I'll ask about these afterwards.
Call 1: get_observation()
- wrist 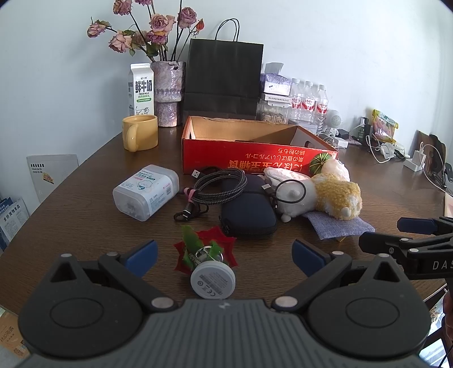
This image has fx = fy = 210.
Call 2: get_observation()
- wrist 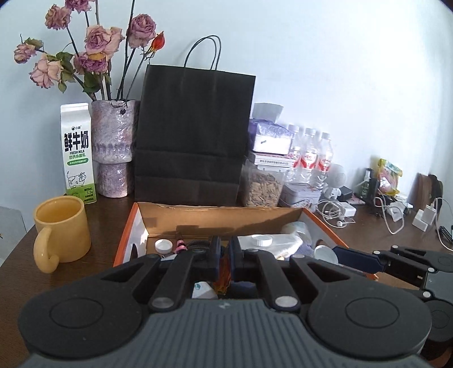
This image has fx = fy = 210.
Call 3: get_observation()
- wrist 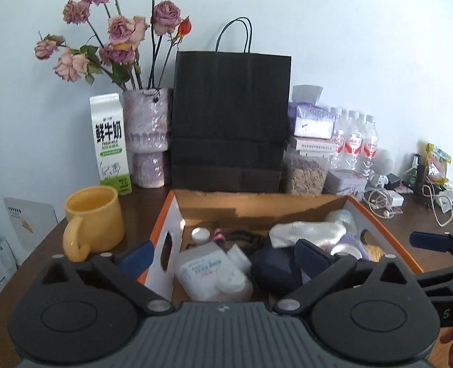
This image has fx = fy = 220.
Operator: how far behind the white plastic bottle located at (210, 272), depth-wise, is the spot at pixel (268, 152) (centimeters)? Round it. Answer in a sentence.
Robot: That's about 25 cm.
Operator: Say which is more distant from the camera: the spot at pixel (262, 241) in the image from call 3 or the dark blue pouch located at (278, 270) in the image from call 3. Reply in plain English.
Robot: Probably the spot at pixel (262, 241) in the image from call 3.
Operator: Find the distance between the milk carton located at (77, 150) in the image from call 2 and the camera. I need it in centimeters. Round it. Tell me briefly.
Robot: Somewhere near 37 cm.
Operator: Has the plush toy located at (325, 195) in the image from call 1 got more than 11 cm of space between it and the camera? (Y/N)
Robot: Y
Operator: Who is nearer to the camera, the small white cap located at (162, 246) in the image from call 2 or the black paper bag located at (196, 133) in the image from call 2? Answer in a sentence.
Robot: The small white cap is nearer the lens.
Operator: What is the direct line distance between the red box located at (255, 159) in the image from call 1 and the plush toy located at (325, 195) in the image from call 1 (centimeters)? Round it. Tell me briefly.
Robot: Roughly 16 cm in a straight line.
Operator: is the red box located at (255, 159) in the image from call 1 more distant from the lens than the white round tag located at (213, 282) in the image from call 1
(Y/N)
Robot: Y
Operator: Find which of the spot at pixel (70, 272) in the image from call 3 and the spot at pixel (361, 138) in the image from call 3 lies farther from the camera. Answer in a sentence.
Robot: The spot at pixel (361, 138) in the image from call 3 is the more distant one.
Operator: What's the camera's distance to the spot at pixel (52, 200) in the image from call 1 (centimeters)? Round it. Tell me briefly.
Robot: Somewhere near 28 cm.
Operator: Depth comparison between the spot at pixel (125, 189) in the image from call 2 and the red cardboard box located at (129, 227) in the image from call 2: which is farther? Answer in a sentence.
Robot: I'd go with the spot at pixel (125, 189) in the image from call 2.
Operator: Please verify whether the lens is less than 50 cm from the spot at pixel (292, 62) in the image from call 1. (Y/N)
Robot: N
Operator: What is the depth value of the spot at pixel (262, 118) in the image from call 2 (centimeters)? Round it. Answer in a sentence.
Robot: That's 51 cm.
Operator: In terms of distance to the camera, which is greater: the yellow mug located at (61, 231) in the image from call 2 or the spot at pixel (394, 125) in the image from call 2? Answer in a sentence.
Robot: The more distant is the spot at pixel (394, 125) in the image from call 2.
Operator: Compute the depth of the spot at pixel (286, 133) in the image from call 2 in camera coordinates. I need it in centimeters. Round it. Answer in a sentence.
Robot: I'd estimate 47 cm.
